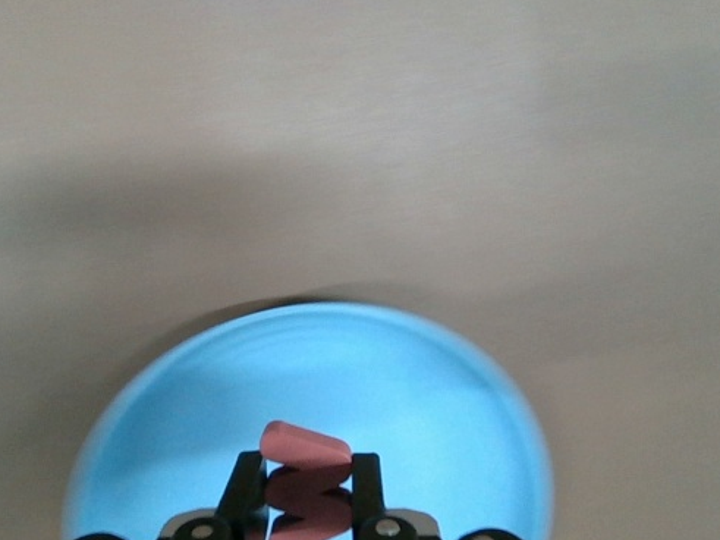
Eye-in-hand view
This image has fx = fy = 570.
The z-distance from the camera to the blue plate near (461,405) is 24.8 centimeters.
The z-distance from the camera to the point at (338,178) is 23.4 centimeters.
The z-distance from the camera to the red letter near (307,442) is 14.7 centimeters.
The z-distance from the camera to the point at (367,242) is 24.0 centimeters.
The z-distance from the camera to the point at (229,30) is 21.8 centimeters.
